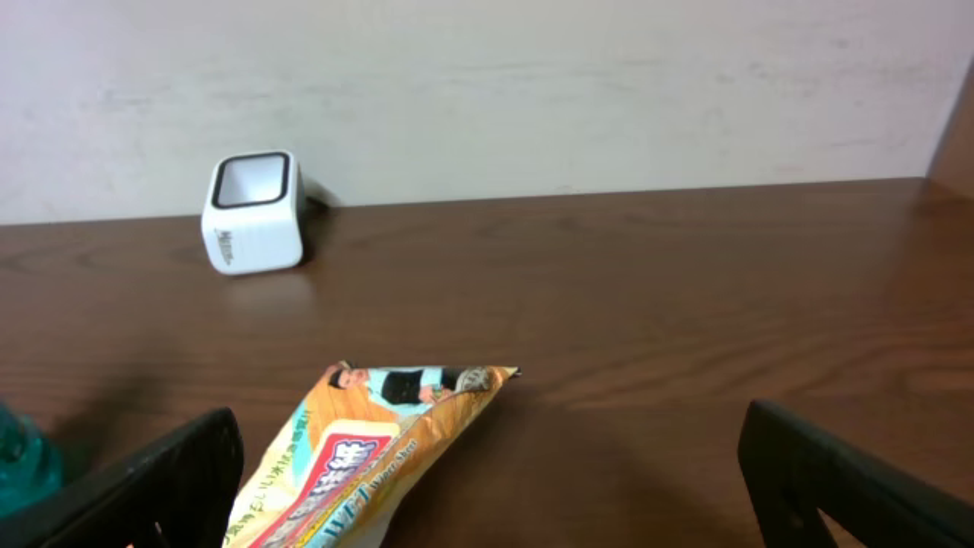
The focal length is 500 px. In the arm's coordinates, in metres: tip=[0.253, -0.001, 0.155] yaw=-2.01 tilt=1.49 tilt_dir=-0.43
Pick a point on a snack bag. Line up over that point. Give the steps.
Snack bag: at (376, 420)
Spot straight below the gripper: below the picture
Gap right in the picture ≈ -0.063 m
Gap up in the picture ≈ 0.116 m
Picture right, in the arm's axes = (cos(yaw), sin(yaw)) = (cos(-2.01), sin(-2.01)) = (-0.425, -0.905)
Picture up, in the arm's axes = (-sin(yaw), cos(yaw)) = (0.905, -0.425)
Move = gap right × picture right + gap up × picture up = -0.063 × (-0.425, -0.905) + 0.116 × (0.905, -0.425) = (0.132, 0.008) m
New position = tip + move = (0.253, -0.001) + (0.132, 0.008) = (0.385, 0.007) m
Distance to move = √(0.132² + 0.008²) = 0.132 m
Lined up already (within 0.02 m)? 0.132 ≥ 0.02, so no
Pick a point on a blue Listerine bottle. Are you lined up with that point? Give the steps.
Blue Listerine bottle: at (28, 454)
Spot straight below the gripper: below the picture
Gap right in the picture ≈ -0.250 m
Gap up in the picture ≈ 0.110 m
Picture right, in the arm's axes = (cos(yaw), sin(yaw)) = (cos(-2.01), sin(-2.01)) = (-0.425, -0.905)
Picture up, in the arm's axes = (-sin(yaw), cos(yaw)) = (0.905, -0.425)
Move = gap right × picture right + gap up × picture up = -0.250 × (-0.425, -0.905) + 0.110 × (0.905, -0.425) = (0.206, 0.179) m
New position = tip + move = (0.253, -0.001) + (0.206, 0.179) = (0.459, 0.178) m
Distance to move = √(0.206² + 0.179²) = 0.273 m
Lined up (within 0.02 m)? 0.273 ≥ 0.02, so no
